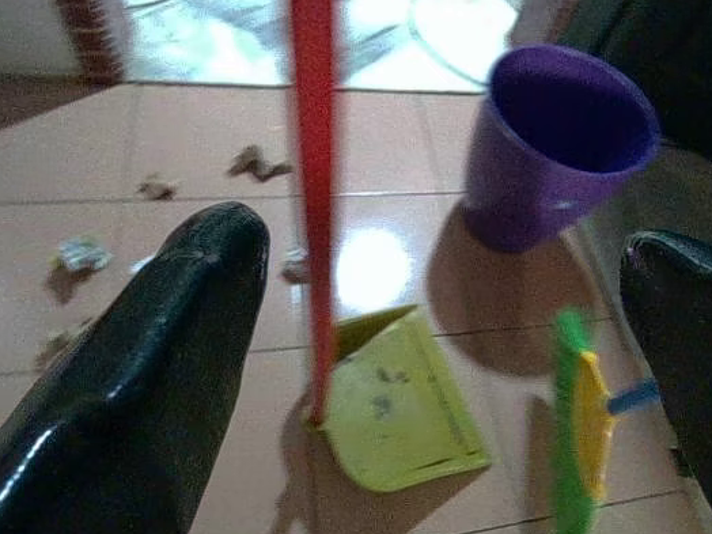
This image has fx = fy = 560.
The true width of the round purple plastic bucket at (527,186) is 33 cm.
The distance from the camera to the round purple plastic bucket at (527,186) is 82 cm.
